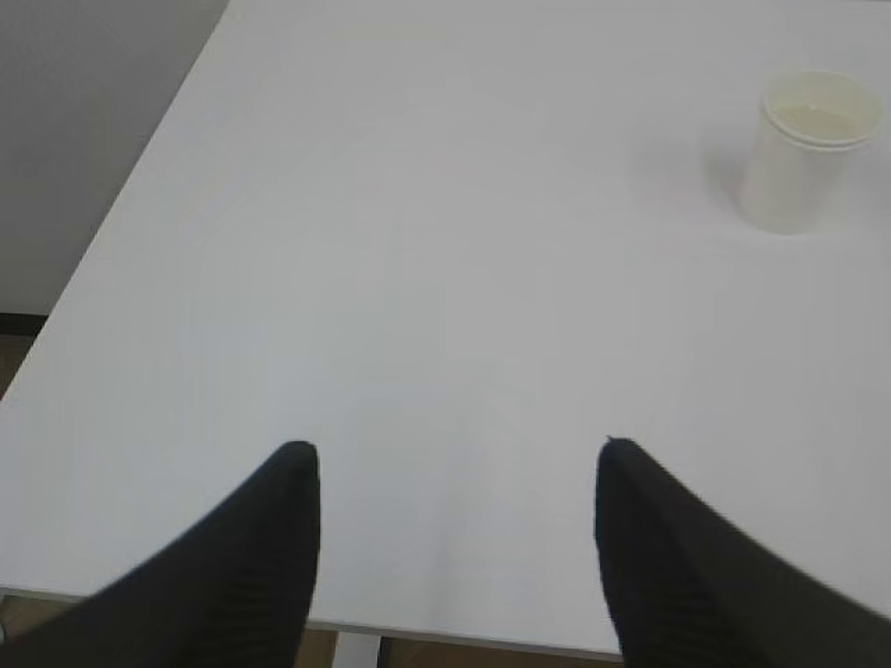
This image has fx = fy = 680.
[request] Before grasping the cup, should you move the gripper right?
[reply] Yes
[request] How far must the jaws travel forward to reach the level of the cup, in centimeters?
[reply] 36.7 cm
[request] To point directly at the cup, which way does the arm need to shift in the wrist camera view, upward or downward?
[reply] Up
